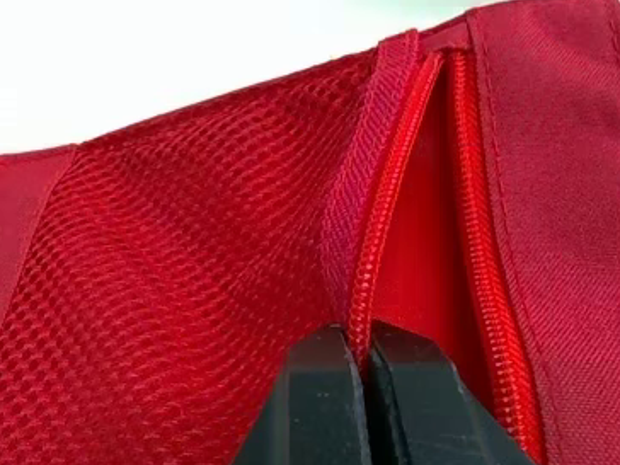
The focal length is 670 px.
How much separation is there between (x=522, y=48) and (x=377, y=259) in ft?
0.201

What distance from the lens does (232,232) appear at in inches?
5.56

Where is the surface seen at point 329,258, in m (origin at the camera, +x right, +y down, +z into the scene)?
(0.003, 0.004, 0.107)

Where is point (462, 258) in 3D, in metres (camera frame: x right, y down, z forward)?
(0.026, 0.005, 0.115)

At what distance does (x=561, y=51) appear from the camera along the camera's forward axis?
13.6cm

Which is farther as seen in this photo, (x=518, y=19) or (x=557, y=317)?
(x=518, y=19)

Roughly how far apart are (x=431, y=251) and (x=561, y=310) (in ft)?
0.077

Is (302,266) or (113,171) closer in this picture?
(302,266)

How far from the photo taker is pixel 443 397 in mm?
71

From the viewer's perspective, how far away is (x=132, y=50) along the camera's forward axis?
0.250 meters

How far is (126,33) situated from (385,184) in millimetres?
181

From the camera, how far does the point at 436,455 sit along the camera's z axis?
64 mm

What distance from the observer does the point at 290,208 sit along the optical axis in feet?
0.449

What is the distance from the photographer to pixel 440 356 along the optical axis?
0.080 m

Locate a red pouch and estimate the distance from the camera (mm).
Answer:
(172, 332), 129 mm

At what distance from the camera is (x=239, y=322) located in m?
0.126

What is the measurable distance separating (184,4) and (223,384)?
187 mm
